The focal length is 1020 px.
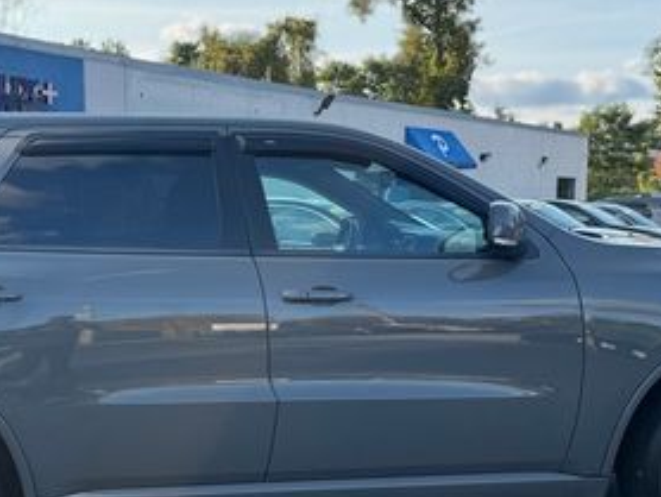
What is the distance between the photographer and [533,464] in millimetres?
3913

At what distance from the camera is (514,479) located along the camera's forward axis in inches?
153

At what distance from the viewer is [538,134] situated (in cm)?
3642

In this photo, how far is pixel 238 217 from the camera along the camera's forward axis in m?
3.74

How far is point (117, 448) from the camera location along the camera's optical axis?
3.49 meters

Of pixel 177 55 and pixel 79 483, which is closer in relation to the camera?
pixel 79 483

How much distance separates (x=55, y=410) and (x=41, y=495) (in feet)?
1.06

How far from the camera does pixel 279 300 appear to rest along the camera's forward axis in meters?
3.62

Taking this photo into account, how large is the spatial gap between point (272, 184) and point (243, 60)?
44630mm

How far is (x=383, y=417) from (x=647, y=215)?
21214mm

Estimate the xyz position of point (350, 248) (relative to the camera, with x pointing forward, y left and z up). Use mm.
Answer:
(3814, -69, -3)

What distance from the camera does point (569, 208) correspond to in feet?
55.8

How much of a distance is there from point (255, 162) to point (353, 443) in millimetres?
1105

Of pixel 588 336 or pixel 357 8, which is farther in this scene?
pixel 357 8

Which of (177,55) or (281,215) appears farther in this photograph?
(177,55)

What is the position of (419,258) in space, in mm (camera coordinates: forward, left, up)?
(3842, -323, -39)

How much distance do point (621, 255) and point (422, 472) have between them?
1.13 meters

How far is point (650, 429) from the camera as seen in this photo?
159 inches

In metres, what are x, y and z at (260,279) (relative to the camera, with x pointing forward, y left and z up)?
(3.64, 0.25, -0.11)

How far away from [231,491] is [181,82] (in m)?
16.4

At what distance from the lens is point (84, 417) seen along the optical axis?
11.3 ft
